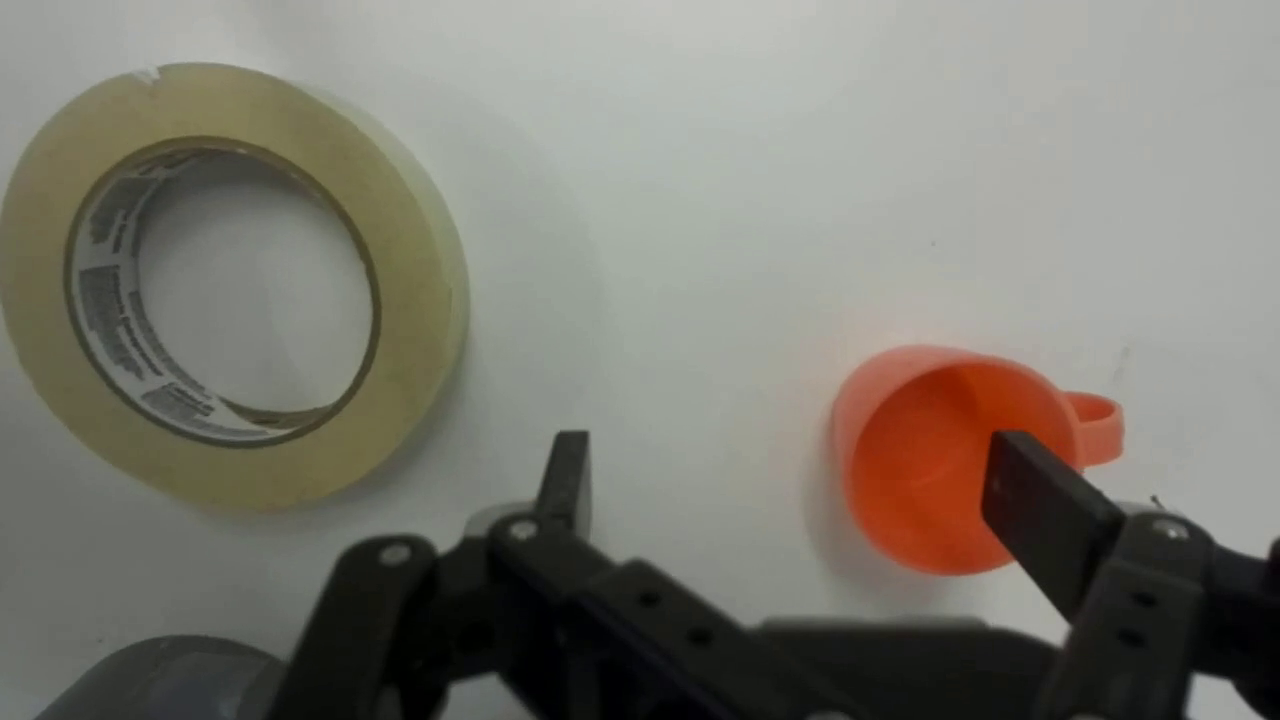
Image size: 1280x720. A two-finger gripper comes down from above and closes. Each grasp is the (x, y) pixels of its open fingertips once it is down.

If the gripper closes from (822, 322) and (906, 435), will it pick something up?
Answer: Yes

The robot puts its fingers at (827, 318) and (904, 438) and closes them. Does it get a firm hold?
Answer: Yes

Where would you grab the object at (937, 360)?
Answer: [[834, 347], [890, 412]]

